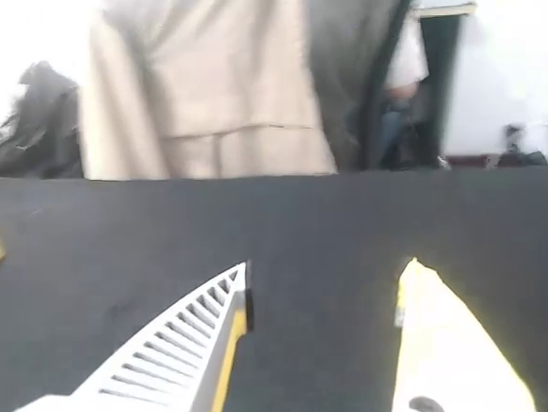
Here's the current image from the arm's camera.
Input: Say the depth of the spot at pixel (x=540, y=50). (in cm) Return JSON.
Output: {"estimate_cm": 143.1}
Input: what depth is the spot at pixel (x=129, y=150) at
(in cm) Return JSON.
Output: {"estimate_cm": 65.6}
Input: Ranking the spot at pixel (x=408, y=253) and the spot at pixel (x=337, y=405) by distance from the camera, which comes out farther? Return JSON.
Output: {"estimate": "spot at pixel (x=408, y=253)"}
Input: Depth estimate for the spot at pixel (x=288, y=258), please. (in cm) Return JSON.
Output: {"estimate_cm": 37.8}
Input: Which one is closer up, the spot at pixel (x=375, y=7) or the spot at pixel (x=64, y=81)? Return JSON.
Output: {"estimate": "spot at pixel (x=375, y=7)"}
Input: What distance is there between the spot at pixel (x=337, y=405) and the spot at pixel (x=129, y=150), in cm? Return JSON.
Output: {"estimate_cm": 51.4}
